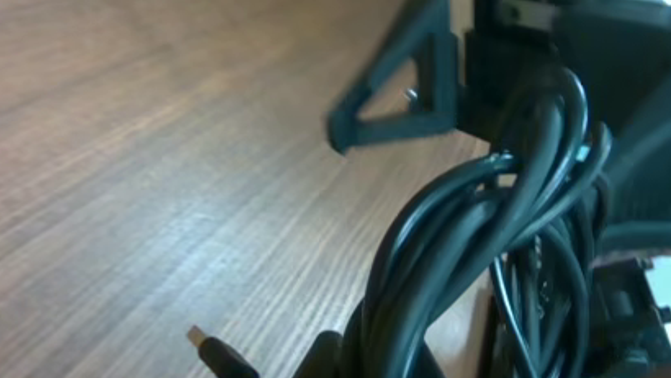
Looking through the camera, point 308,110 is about 517 mm away.
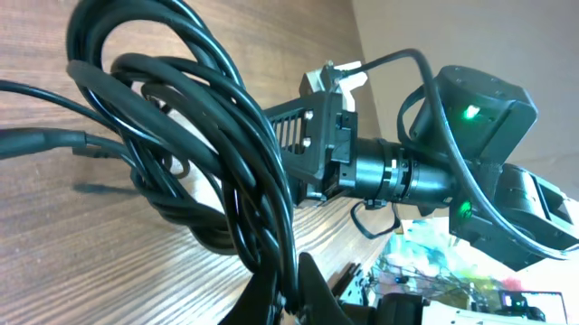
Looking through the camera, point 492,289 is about 2061 mm away.
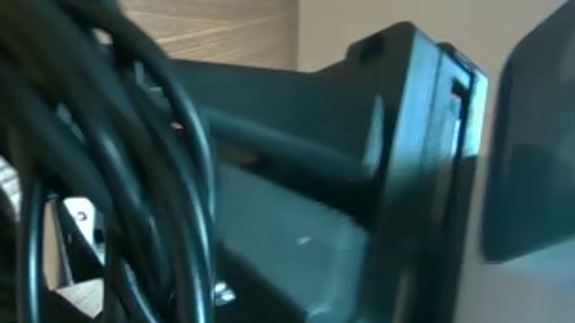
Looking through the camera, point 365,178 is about 118 mm away.
